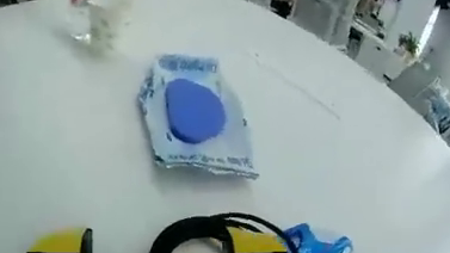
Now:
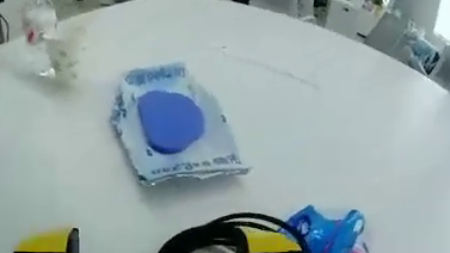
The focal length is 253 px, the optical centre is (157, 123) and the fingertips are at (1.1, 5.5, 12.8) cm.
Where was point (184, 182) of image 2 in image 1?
[197, 172]
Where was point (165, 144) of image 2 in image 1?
[185, 133]
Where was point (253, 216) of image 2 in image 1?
[254, 219]
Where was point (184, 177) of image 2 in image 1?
[199, 167]
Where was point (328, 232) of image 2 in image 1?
[317, 252]
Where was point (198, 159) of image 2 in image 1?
[214, 154]
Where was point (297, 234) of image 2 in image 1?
[291, 244]
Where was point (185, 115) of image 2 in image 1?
[209, 109]
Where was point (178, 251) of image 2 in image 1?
[178, 237]
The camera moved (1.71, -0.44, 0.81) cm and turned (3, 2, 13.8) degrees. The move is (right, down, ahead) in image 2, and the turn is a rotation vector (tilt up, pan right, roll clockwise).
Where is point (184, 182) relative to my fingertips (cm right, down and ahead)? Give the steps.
Match in image 1: (197, 172)
Lens distortion: small
Without the rotation = (197, 172) rotated by (-3, -2, -13.8) degrees = (201, 175)
Shift in x = 201 − 184 = 17 px
Pixels from centre = 201 − 157 = 44 px
Depth = (focal length × move right − pixels from centre × move ahead) ÷ shift = (253 × 1.71 − 44 × 0.81) ÷ 17 = (432.63 − 35.64) ÷ 17 = 396.99 ÷ 17 = 23.4 cm
Right of the camera = (x − centre x) × depth ÷ focal length = (184 − 157) × 23.4 ÷ 253 = 2.5 cm
Down from the camera = (y − centre y) × depth ÷ focal length = (182 − 123) × 23.4 ÷ 253 = 5.5 cm
Offset = (right, down, depth) − fingertips = (2.5, 5.5, 23.4) − (1.1, 5.5, 12.8) = (1.4, 0.0, 10.6) cm
Between the fingers? no
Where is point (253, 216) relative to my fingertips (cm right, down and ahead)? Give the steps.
Match in image 1: (254, 219)
Lens distortion: too large to triangulate
Estimated depth ≈ 19.3 cm
Right of the camera ≈ 8.1 cm
Down from the camera ≈ 7.9 cm
Offset = (right, down, depth) − fingertips = (8.1, 7.9, 19.3) − (1.1, 5.5, 12.8) = (7.0, 2.4, 6.5) cm
Between the fingers? no
